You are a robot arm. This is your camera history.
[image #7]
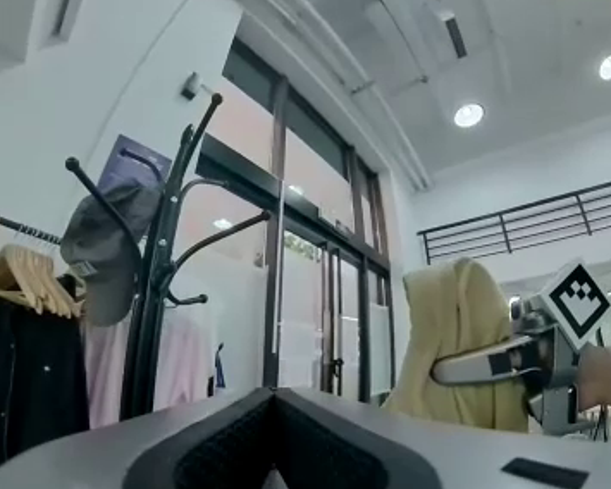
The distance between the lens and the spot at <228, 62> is 91.9 inches.
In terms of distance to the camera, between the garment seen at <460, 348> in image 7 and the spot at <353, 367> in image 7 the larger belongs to the spot at <353, 367> in image 7.
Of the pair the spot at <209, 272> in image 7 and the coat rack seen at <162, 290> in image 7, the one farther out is the spot at <209, 272> in image 7.
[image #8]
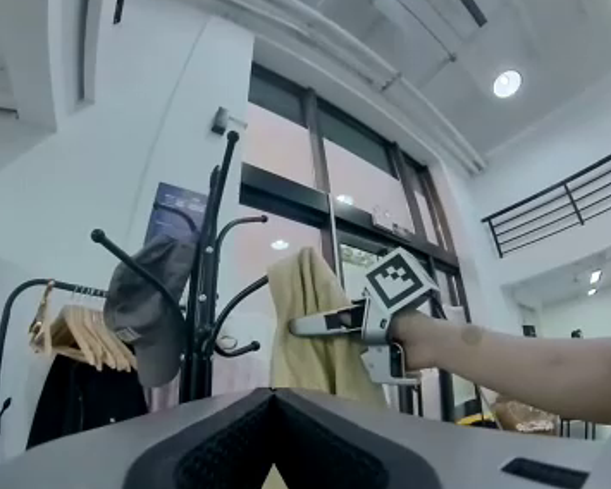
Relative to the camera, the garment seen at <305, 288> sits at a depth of 15.1 inches.
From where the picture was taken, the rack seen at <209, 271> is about 17.6 inches away.
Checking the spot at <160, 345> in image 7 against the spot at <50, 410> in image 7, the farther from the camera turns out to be the spot at <160, 345> in image 7.
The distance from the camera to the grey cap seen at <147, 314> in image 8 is 14.4 inches.
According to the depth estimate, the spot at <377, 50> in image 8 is 132.7 inches from the camera.
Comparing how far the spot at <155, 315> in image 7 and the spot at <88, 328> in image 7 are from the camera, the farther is the spot at <88, 328> in image 7.
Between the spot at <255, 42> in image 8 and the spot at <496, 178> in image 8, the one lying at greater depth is the spot at <496, 178> in image 8.
